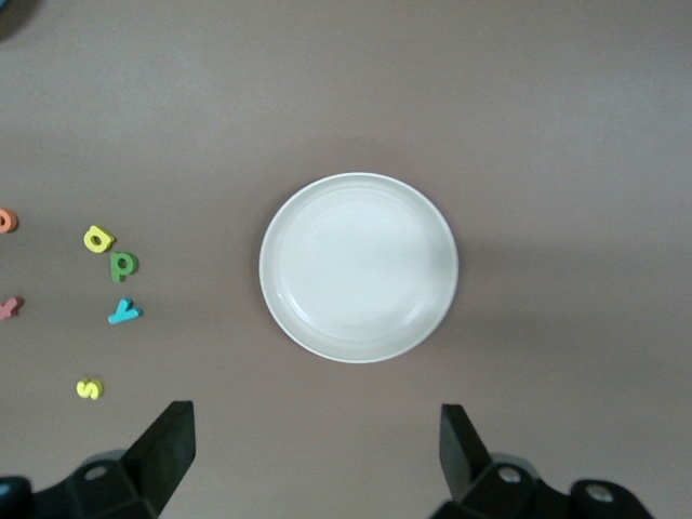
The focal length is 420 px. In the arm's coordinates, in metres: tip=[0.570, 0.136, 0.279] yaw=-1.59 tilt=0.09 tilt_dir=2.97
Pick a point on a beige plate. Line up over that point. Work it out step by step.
Beige plate: pixel (358, 268)
Going straight down, the gripper lands at: (339, 262)
Error right in the picture: about 0.020 m
Error up in the picture: about -0.007 m
Picture right, in the arm's axes = (cos(yaw), sin(yaw)) = (cos(-1.59), sin(-1.59)) = (-0.019, -1.000)
Picture up, in the arm's axes = (-sin(yaw), cos(yaw)) = (1.000, -0.019)
Move = error right * picture right + error up * picture up = 0.020 * (-0.019, -1.000) + (-0.007) * (1.000, -0.019) = (-0.007, -0.020) m
Goal = tip + move = (0.570, 0.136) + (-0.007, -0.020) = (0.563, 0.116) m
Distance to move = sqrt((-0.007)^2 + (-0.020)^2) = 0.021 m
Lined up before the move (within 0.02 m)? 0.021 >= 0.02, so no
